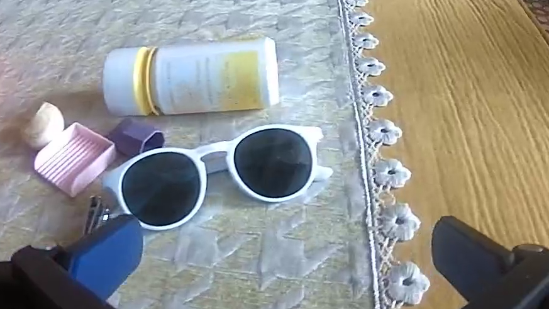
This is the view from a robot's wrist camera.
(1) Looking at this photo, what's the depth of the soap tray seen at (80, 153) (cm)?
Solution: 27.4 cm or so.
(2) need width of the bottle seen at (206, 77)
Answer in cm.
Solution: About 4.2 cm, judging by the image.
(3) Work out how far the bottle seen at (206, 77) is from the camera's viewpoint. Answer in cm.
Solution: Looks like 27.7 cm.
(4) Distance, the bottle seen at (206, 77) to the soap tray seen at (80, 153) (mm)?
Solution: About 94 mm.
